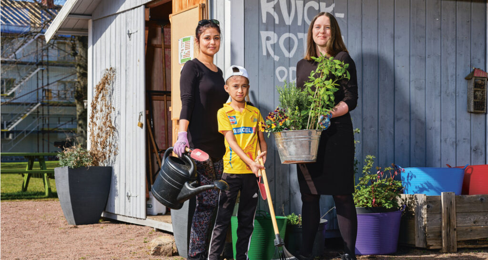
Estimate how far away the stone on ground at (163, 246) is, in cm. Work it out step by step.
Edge pixels: (149, 246), (176, 246)
Actual size: about 23.1 cm
Apparent size = 176 - 149 = 27 px
Focal length: about 520 px
Distance from the camera = focal length * actual size / apparent size = 520 * 23.1 / 27 = 444.9 cm
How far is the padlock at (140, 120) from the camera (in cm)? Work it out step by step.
Edge pixels: (142, 111), (142, 128)
Actual size: about 20.1 cm
Apparent size = 128 - 111 = 17 px
Distance from the camera = focal length * actual size / apparent size = 520 * 20.1 / 17 = 614.8 cm
